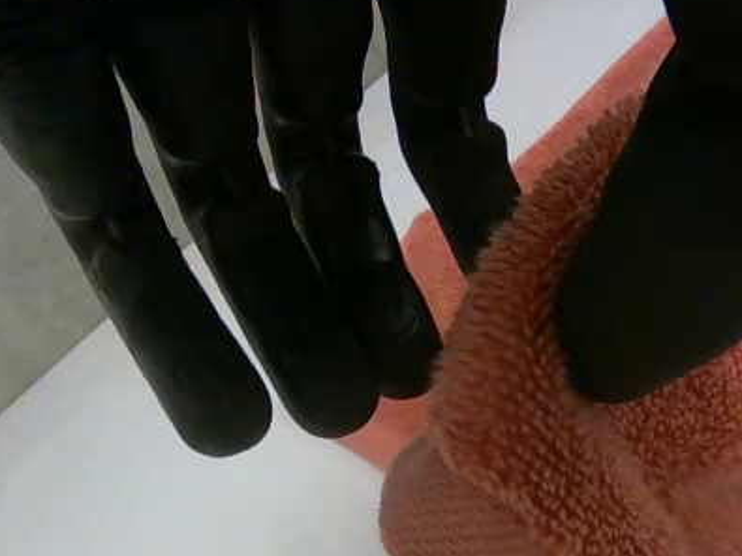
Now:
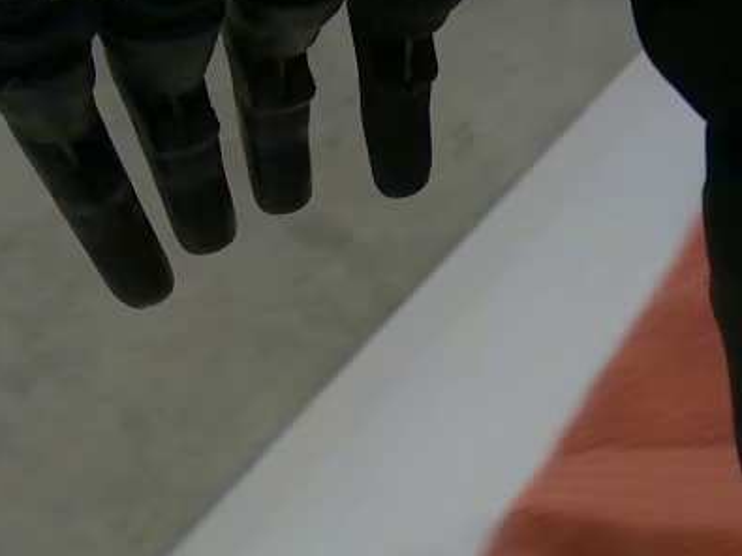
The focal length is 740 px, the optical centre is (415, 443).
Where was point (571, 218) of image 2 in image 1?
out of view
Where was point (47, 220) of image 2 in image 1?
out of view
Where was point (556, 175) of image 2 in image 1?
out of view
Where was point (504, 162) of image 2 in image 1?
out of view
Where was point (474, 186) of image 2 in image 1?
out of view
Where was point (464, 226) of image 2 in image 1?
out of view
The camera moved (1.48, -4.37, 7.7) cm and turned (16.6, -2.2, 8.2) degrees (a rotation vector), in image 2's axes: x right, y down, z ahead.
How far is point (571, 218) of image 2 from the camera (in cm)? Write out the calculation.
Same point in image 1: out of view, so can't triangulate
Depth by eye: about 57.6 cm
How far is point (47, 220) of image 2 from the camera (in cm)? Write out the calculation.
Same point in image 1: out of view, so can't triangulate
Depth by eye: about 57.6 cm
